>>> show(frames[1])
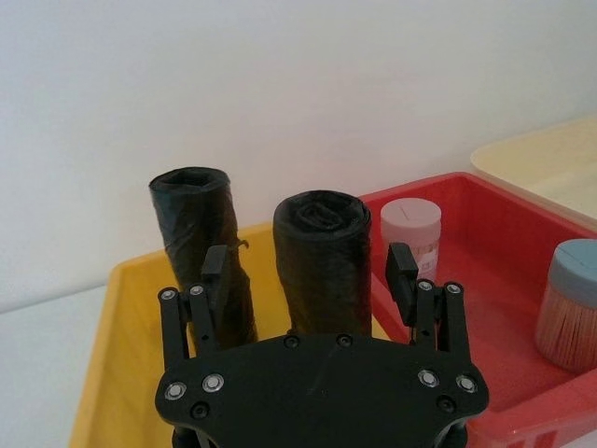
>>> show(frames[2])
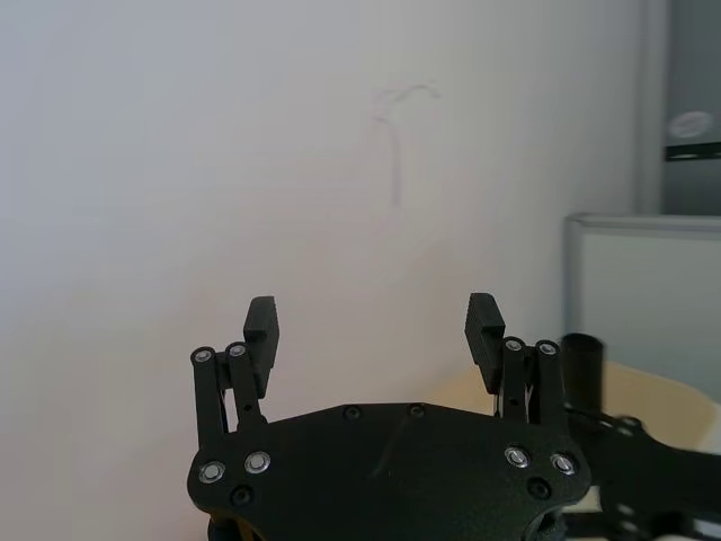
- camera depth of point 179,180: 394 mm
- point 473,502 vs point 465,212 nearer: point 473,502
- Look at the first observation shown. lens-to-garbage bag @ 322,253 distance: 162 mm
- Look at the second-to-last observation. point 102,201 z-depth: 379 mm
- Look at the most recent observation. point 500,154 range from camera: 681 mm
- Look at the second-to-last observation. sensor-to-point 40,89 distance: 310 mm
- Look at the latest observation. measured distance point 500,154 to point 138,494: 634 mm
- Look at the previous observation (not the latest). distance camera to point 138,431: 252 mm
